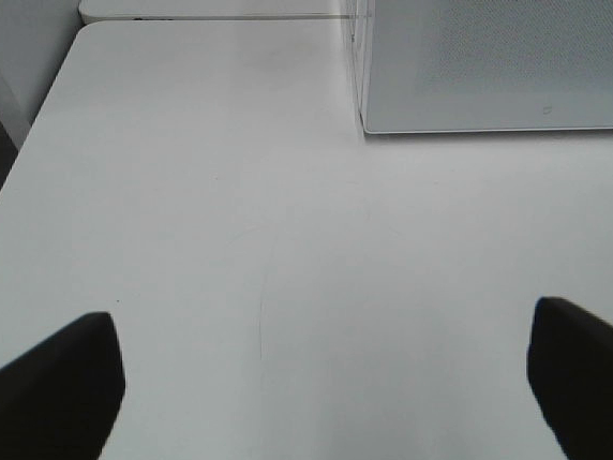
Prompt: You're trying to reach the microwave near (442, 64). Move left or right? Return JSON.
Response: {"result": "right"}

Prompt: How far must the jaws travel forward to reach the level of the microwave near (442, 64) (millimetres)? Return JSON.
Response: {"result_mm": 385}

